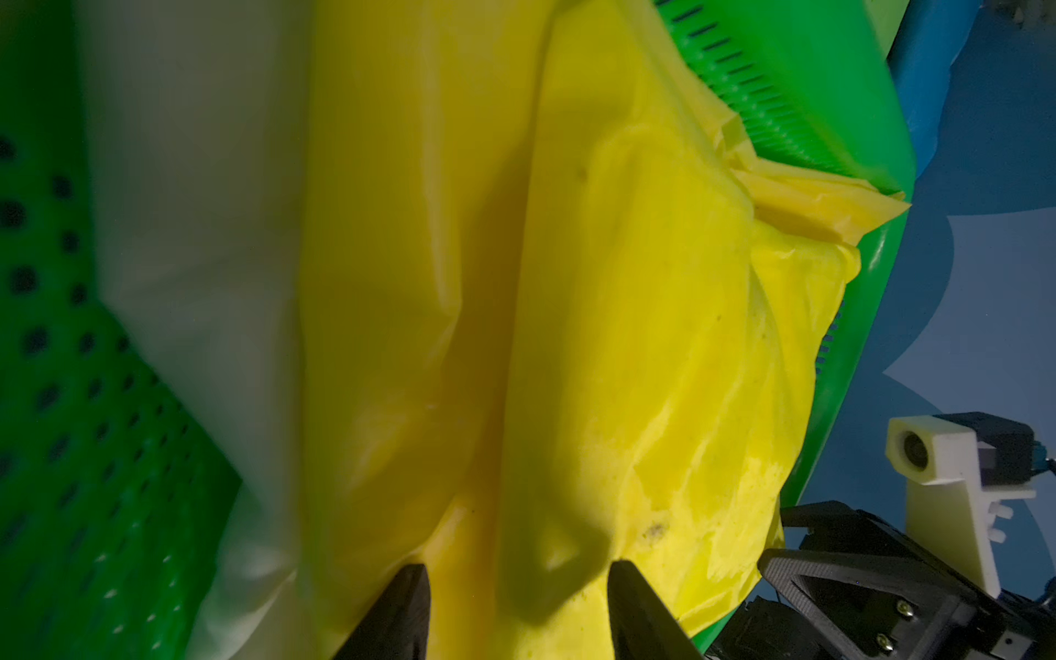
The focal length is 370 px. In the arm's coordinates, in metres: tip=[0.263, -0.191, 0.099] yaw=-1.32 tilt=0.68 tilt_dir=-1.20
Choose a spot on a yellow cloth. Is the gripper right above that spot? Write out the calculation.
Yellow cloth: pixel (621, 161)
Where the gripper would land: (522, 550)
Error right in the image ≈ 0.020 m
Error up in the image ≈ 0.086 m
Image right, in the arm's axes = (cos(yaw), sin(yaw)) = (cos(-1.32), sin(-1.32)) = (0.248, -0.969)
Image up, in the arm's axes = (-sin(yaw), cos(yaw)) = (0.969, 0.248)
Move = error right * image right + error up * image up = 0.020 * (0.248, -0.969) + 0.086 * (0.969, 0.248) = (0.088, 0.002) m
Target = tip + move = (0.263, -0.191) + (0.088, 0.002) = (0.351, -0.189) m
Length of the move = sqrt(0.088^2 + 0.002^2) = 0.088 m
Lined up (within 0.02 m)? 0.088 >= 0.02, so no
